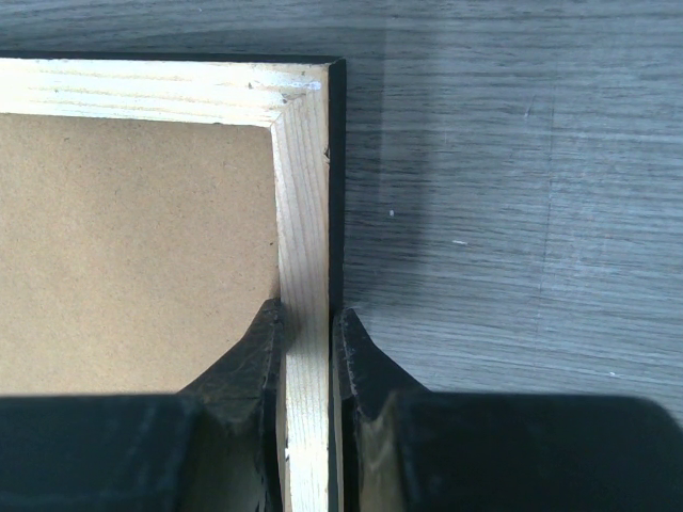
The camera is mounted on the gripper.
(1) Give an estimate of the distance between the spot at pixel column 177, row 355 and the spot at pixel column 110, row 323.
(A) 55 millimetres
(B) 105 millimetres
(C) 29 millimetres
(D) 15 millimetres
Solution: C
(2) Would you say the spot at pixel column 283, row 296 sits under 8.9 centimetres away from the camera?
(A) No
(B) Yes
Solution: A
